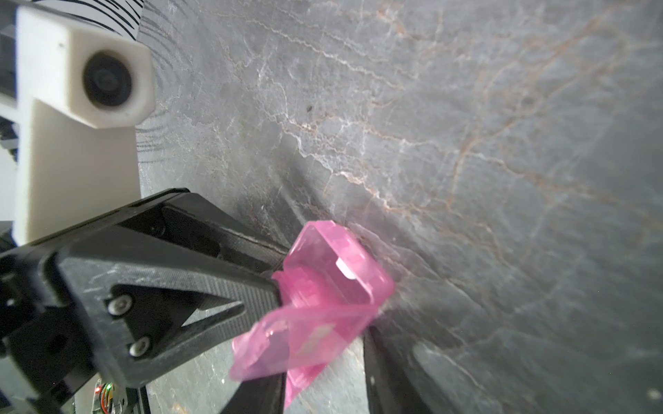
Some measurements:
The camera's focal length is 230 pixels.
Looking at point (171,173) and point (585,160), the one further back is point (171,173).
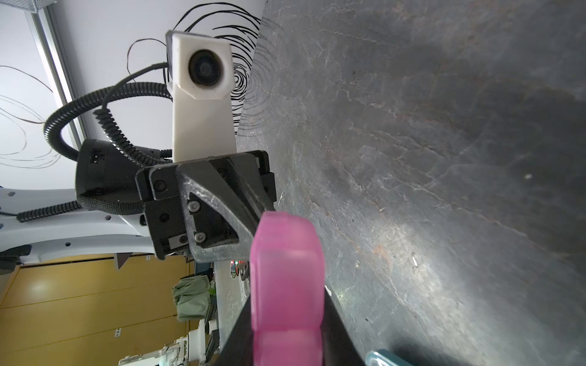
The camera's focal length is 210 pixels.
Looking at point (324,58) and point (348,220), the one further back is point (324,58).
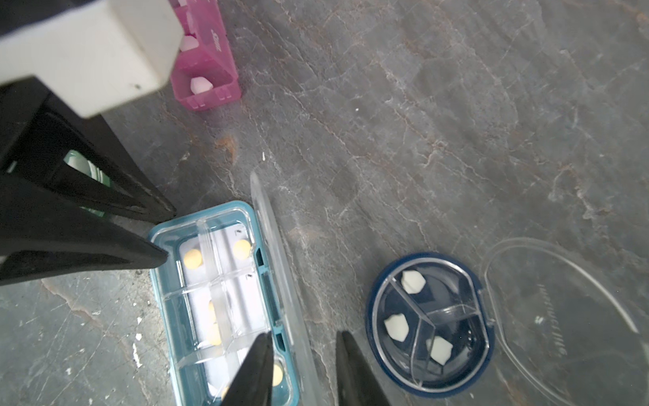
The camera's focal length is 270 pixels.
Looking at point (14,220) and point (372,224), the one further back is point (372,224).
